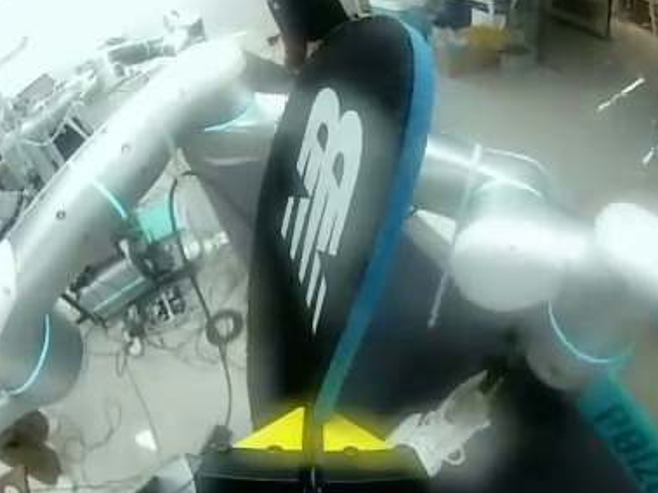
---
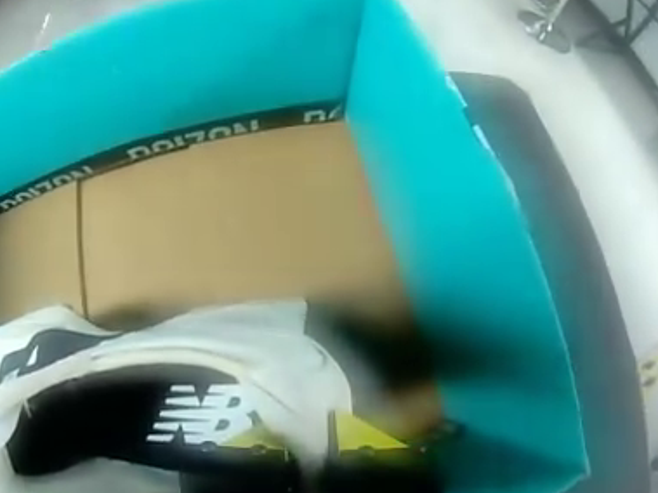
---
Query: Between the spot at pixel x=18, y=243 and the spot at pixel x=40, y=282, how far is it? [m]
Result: 0.05 m
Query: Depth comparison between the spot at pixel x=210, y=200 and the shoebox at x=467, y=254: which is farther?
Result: the spot at pixel x=210, y=200
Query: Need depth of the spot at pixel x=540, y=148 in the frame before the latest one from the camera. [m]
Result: 2.21 m
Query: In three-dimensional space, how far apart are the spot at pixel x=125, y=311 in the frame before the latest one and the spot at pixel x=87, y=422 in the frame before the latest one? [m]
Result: 0.71 m
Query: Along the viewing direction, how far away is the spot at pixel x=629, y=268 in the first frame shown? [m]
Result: 0.21 m
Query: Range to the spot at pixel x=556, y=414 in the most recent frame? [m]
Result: 0.12 m
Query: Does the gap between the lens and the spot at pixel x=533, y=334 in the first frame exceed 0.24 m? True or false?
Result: true
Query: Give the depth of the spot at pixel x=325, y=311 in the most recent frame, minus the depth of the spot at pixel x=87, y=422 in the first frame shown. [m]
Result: -1.25 m
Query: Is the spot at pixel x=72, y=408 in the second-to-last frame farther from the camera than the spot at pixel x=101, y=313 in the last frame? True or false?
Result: true
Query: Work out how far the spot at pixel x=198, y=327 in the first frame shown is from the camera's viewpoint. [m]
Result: 1.78 m
